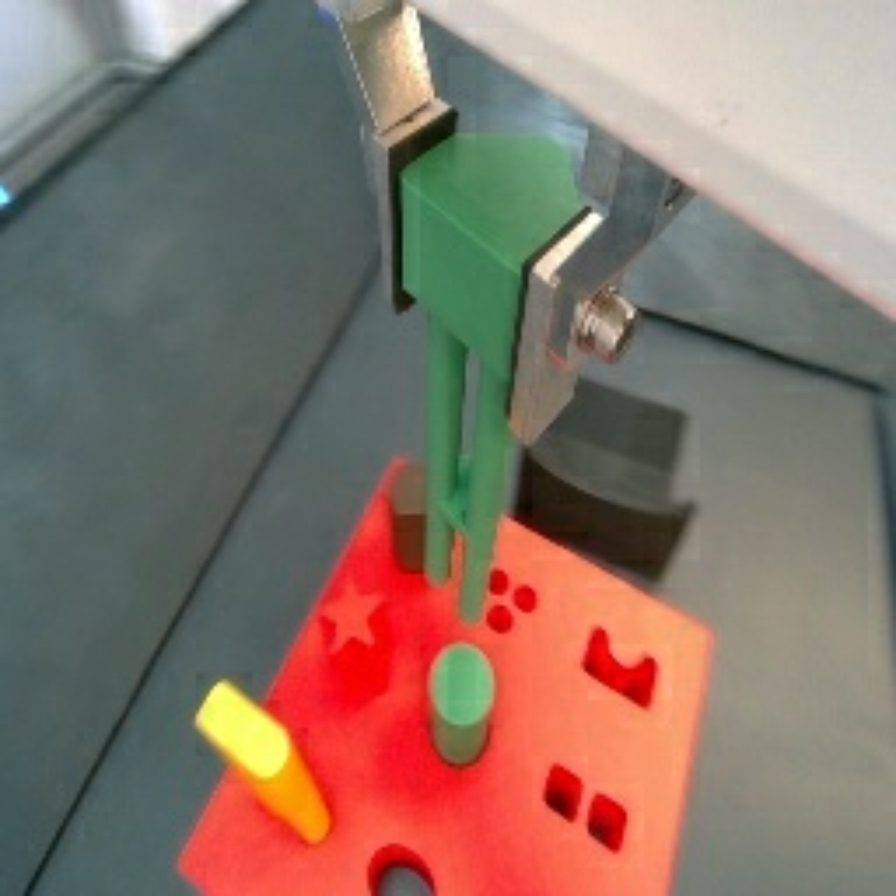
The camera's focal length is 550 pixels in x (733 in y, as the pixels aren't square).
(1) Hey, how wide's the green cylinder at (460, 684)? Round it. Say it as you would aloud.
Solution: Three centimetres
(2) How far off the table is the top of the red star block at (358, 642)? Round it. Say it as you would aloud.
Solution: Ten centimetres
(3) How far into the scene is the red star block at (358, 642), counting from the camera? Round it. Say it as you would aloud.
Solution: Twenty-nine centimetres
